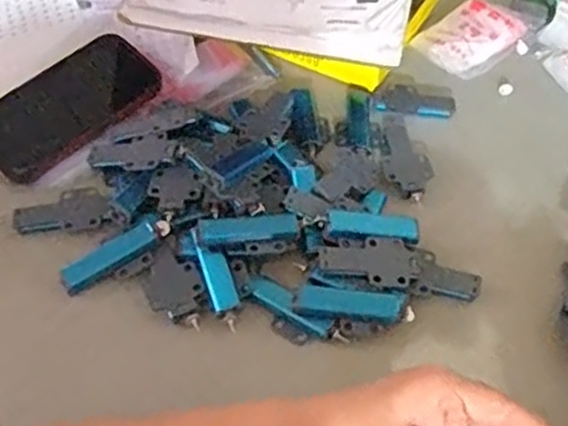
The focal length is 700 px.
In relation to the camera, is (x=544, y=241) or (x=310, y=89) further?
(x=310, y=89)

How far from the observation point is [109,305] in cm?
52.3

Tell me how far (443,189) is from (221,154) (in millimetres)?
196

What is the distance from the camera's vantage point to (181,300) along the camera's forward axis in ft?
1.709

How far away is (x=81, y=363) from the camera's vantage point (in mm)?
497

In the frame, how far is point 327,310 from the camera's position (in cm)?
51.9

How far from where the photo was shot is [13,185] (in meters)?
0.591

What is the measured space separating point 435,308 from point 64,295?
277mm

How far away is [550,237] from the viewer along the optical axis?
589 mm

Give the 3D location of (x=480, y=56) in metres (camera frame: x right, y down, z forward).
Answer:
(0.202, -0.161, 0.716)

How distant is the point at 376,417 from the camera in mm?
369

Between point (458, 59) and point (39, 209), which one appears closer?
point (39, 209)

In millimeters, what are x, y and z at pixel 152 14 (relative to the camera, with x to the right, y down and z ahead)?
(-106, -161, 563)

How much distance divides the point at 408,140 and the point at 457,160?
0.157 feet

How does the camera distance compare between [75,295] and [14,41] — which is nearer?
[75,295]

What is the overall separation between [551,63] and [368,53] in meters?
0.286

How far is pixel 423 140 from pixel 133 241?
282 mm

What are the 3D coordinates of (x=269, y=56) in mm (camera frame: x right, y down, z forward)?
(-15, -158, 706)

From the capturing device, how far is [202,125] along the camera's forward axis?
2.011ft

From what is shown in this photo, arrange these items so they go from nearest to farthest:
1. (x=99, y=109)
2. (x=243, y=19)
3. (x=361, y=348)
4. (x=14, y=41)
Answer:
(x=361, y=348)
(x=243, y=19)
(x=99, y=109)
(x=14, y=41)

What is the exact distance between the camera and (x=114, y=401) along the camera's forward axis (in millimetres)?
482

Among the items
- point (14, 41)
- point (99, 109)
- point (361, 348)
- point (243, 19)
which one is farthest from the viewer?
point (14, 41)

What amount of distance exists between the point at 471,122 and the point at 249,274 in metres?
0.280
